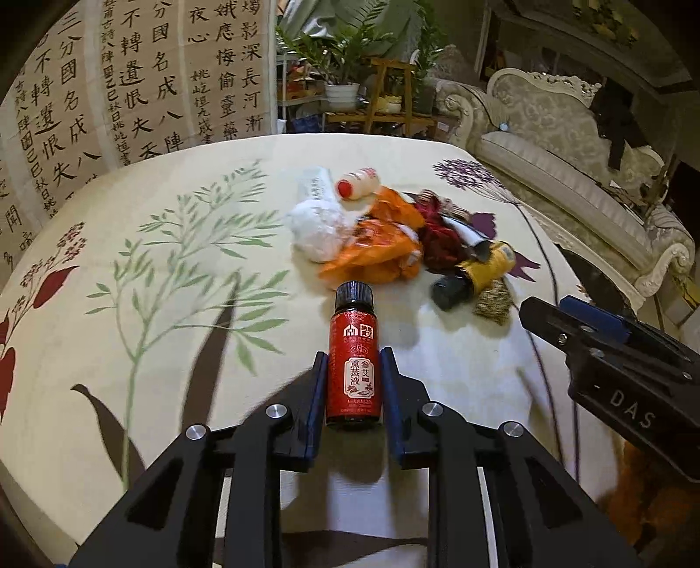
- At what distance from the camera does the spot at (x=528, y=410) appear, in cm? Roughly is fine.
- approximately 12 cm
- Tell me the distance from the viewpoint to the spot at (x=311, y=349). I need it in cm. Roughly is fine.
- approximately 14 cm
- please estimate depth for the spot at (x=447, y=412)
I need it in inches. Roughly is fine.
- approximately 3 in
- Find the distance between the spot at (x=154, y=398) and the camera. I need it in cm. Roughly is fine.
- approximately 11 cm
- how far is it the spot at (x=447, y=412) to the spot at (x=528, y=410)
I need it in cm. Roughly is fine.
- approximately 9 cm
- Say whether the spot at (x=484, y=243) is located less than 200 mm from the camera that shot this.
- yes
